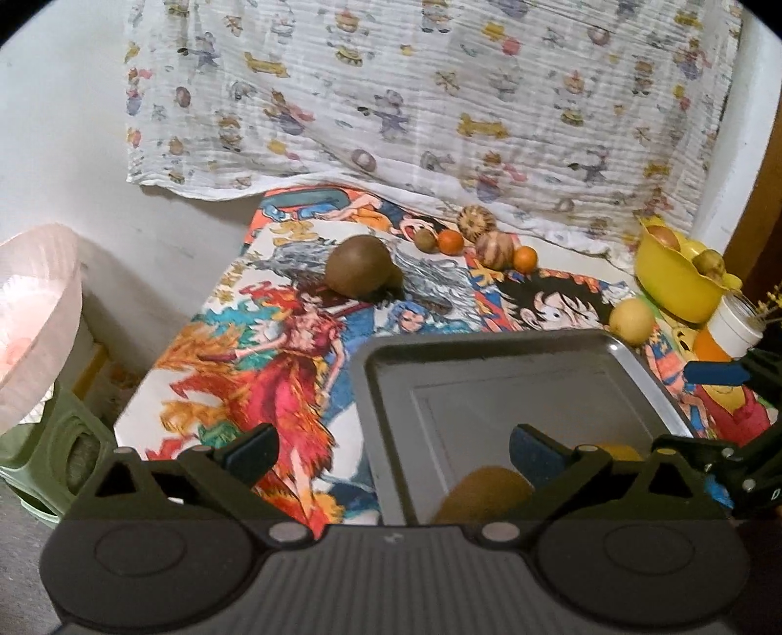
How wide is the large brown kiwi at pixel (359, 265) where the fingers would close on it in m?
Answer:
0.064 meters
